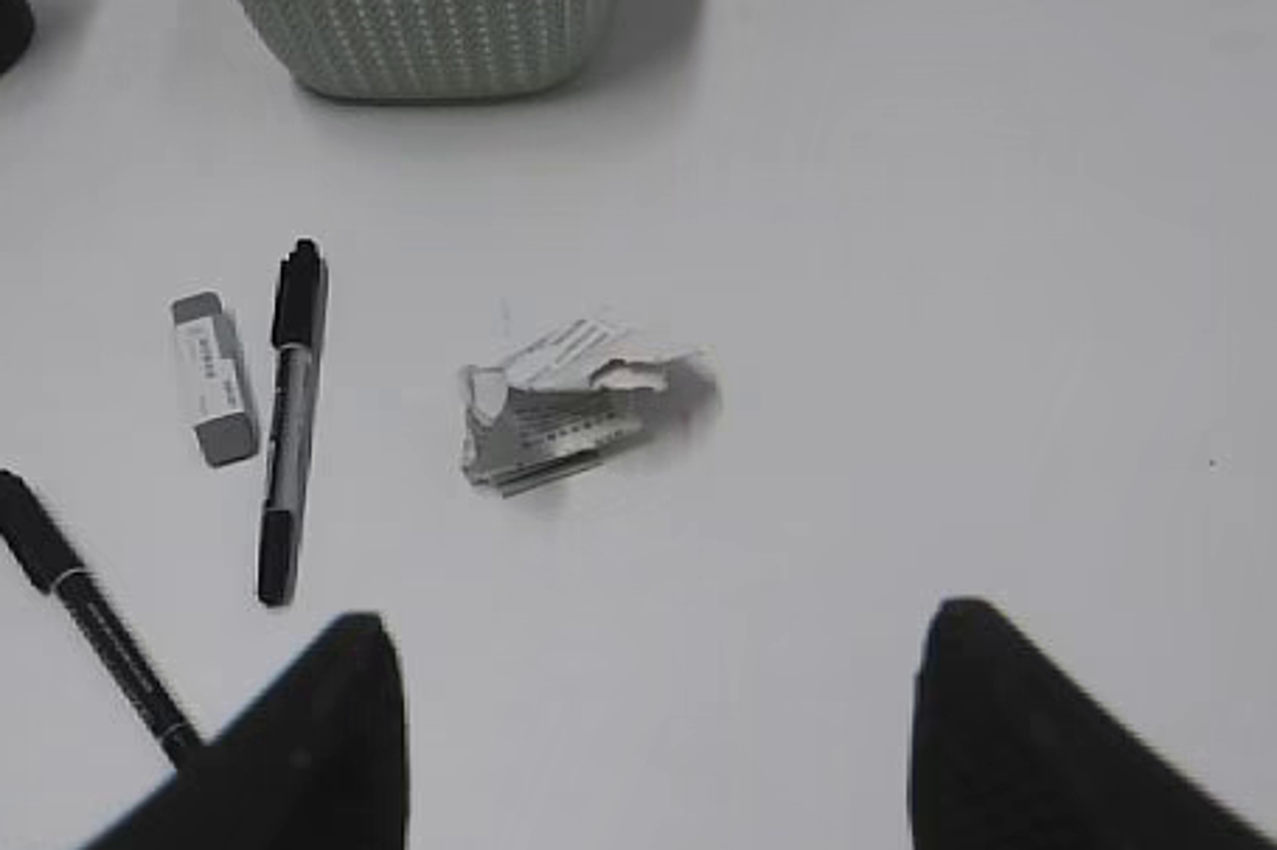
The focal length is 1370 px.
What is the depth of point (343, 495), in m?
0.41
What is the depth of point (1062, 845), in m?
0.08
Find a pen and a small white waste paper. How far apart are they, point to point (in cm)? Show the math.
Pen: pixel (298, 309), depth ≈ 44.7 cm
Small white waste paper: pixel (554, 408), depth ≈ 41.0 cm
Difference in the image plane ≈ 9.2 cm
Depth difference = 44.7 − 41.0 = 3.7 cm
Total distance = √(difference in the image plane² + depth difference²) = √(9.2² + 3.7²) = 9.9 cm
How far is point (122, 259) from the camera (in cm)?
47.8
